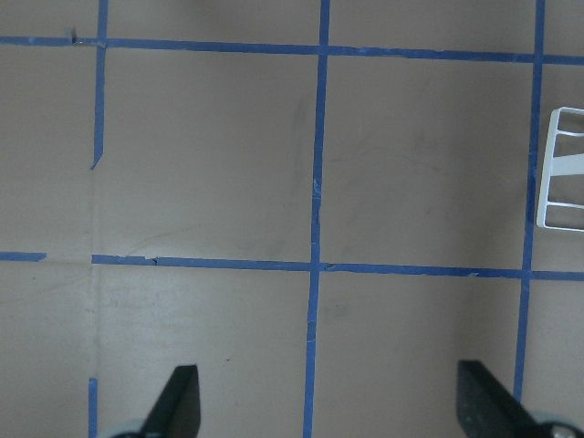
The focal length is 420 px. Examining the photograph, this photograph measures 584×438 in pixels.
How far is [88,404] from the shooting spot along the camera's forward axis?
484mm

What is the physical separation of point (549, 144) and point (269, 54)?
32.3 centimetres

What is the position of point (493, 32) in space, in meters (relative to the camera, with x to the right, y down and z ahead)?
(0.220, -0.206, 0.466)

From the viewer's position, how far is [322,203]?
18.68 inches

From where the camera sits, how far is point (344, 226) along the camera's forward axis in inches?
18.74

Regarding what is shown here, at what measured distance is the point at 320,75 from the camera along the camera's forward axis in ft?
1.535

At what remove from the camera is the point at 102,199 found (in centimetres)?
47.4

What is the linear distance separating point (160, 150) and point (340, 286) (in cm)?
25.3

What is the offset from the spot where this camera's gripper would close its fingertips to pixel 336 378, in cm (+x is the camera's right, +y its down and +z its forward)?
(3.7, 12.4, 32.4)

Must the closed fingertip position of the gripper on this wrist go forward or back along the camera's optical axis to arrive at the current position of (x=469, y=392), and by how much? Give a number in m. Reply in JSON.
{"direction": "back", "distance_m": 0.026}

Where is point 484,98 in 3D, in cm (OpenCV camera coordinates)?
(21.2, -13.4, 46.9)

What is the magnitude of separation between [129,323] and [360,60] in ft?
1.285

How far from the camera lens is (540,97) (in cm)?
46.9

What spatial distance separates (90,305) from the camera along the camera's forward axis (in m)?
0.479

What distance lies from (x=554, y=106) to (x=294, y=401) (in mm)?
442

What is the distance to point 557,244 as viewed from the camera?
1.566ft

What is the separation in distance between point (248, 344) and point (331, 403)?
0.117m

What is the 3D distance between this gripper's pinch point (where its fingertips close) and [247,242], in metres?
0.324

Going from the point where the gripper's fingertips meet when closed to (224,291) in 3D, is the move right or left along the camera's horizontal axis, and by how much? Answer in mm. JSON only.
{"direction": "left", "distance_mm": 91}

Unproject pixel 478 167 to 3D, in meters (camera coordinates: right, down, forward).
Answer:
(0.206, -0.058, 0.473)

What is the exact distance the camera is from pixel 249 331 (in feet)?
1.579

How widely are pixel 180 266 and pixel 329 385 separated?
0.712ft
